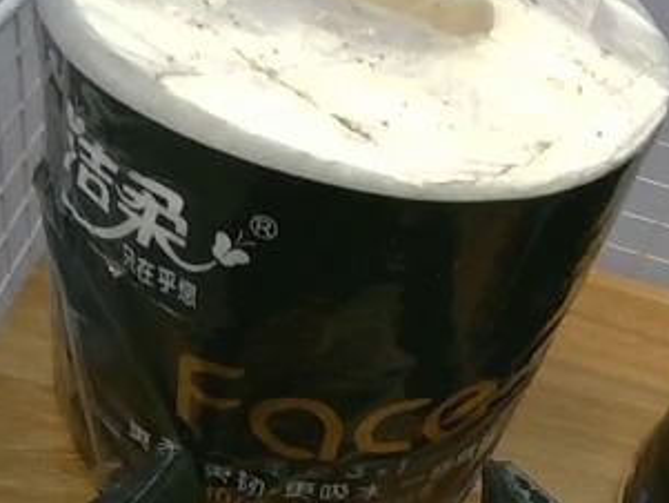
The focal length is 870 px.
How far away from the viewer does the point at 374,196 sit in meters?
0.10

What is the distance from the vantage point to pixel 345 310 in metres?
0.11

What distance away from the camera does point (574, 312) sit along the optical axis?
0.821 feet

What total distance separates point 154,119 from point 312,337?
0.04 m

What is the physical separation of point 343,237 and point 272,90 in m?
0.02

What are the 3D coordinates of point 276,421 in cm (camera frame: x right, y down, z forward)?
(-0.9, 2.5, 12.9)

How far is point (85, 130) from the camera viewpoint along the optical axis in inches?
4.32

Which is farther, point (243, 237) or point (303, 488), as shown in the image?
point (303, 488)

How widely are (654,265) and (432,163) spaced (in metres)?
0.19

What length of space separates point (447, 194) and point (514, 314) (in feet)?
0.10

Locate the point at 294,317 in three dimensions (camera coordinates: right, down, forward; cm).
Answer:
(-0.5, 0.9, 11.2)

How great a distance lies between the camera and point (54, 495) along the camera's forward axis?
0.563 feet

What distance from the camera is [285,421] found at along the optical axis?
0.13 metres

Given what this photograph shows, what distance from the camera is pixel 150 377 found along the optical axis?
0.13m

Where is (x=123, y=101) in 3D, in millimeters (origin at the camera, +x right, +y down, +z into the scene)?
(-24, -17, 101)

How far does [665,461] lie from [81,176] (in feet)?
0.42

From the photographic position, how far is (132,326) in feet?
0.41

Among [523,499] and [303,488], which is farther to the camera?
[303,488]

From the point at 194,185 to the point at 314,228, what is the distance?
15 mm

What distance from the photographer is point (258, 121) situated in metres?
0.10
